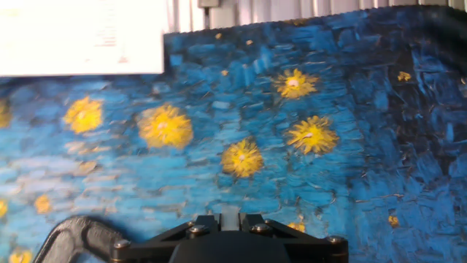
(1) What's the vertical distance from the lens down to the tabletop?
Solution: It's 41.4 centimetres up.
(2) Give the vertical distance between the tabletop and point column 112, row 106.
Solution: Its height is 0.0 centimetres.
